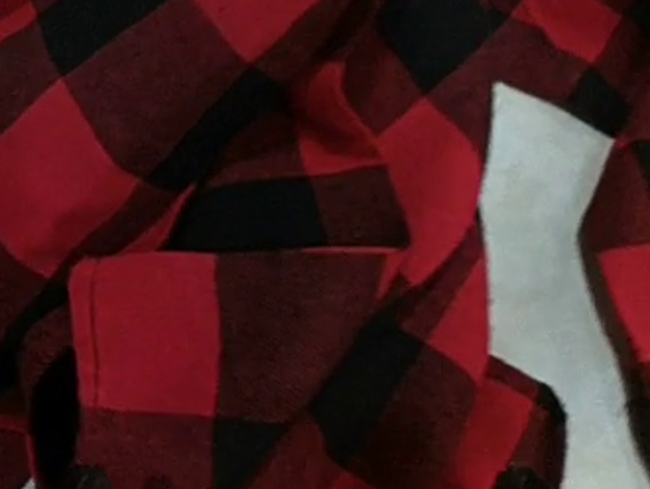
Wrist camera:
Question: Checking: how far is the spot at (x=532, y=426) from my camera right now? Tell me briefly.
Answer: Maybe 188 mm.

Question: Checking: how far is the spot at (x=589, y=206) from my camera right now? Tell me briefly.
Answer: Maybe 225 mm.

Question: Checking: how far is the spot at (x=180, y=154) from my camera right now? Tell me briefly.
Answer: Maybe 154 mm.

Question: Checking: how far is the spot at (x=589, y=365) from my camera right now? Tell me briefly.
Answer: Maybe 210 mm.

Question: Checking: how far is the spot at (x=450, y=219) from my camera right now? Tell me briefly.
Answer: Maybe 177 mm.

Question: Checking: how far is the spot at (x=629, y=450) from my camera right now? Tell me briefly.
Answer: Maybe 204 mm.

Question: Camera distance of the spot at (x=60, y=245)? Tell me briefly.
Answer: It's about 152 mm away.

